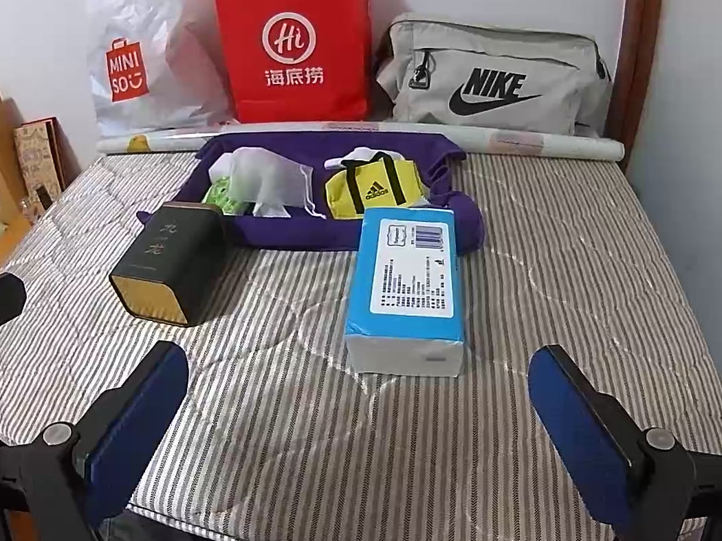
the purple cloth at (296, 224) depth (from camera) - 44.4 cm.
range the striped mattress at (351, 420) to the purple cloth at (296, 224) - 21.4 cm.
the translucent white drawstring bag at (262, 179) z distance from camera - 50.4 cm.
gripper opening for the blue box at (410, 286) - 9.0 cm.
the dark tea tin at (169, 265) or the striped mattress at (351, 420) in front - The striped mattress.
